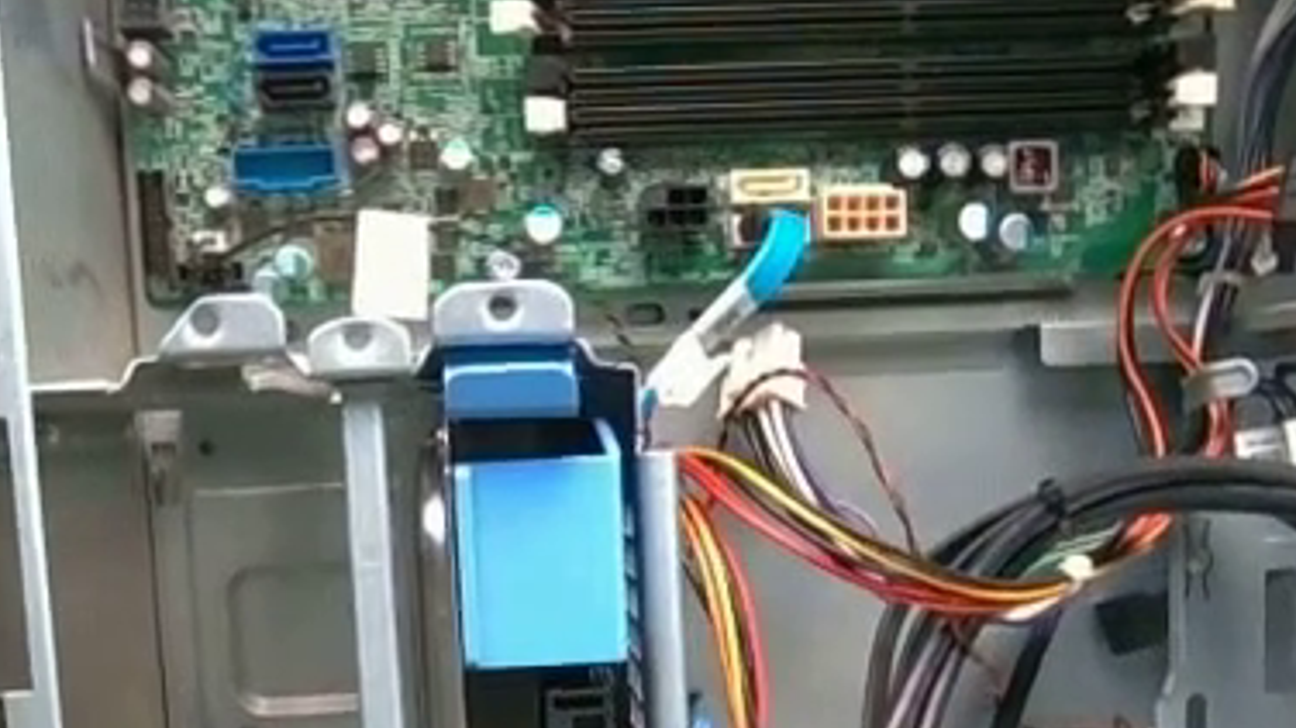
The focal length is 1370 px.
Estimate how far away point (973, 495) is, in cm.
34.3
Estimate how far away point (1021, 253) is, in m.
0.322
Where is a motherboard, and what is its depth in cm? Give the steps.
Pixel: (580, 1)
Endpoints: (118, 17), (1201, 17)
Span in pixels = 1201 - 118 = 1083 px
True span ≈ 24.3 cm
Distance = focal length × true span / span in pixels = 1370 × 24.3 / 1083 = 30.7 cm
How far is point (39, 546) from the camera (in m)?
0.165
